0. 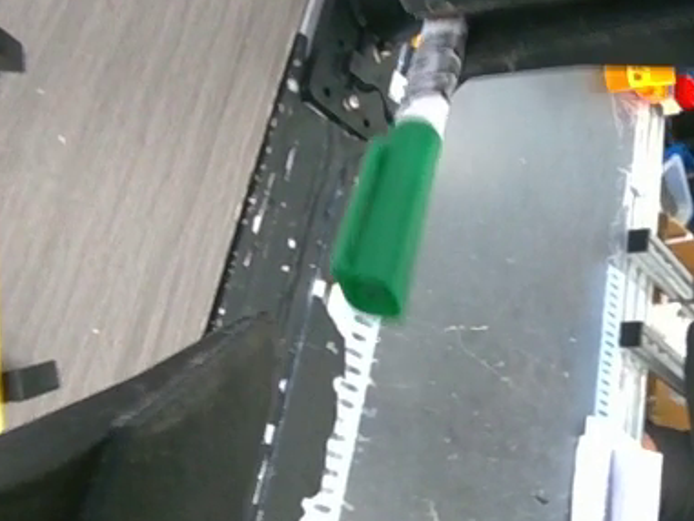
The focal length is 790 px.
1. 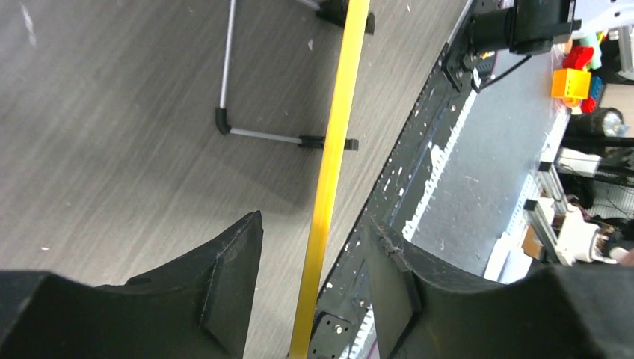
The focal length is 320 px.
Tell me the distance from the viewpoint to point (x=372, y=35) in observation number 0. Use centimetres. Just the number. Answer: 55.5
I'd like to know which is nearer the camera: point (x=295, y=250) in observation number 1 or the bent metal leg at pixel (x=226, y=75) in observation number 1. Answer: bent metal leg at pixel (x=226, y=75) in observation number 1
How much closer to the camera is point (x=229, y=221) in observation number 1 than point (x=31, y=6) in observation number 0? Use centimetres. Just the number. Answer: 6.7
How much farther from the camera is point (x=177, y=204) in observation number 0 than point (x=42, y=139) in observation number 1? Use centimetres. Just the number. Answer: 21.5
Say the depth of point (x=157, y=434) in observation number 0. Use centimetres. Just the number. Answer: 10.3
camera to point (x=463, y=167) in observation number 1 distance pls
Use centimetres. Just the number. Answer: 59.9
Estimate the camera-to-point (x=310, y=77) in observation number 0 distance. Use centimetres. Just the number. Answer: 52.1
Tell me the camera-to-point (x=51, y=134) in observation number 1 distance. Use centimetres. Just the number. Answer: 23.5
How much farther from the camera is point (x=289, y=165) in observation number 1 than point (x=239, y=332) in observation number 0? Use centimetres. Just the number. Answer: 22.8
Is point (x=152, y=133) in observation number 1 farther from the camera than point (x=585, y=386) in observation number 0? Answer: no
